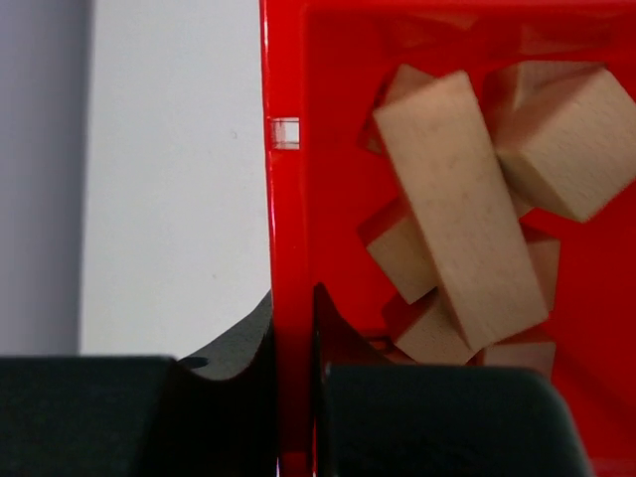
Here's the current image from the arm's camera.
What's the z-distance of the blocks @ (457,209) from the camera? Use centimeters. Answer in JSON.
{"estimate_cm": 14.0}
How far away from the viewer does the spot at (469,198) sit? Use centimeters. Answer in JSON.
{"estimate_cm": 13.9}
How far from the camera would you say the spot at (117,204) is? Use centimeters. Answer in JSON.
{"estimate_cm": 35.9}
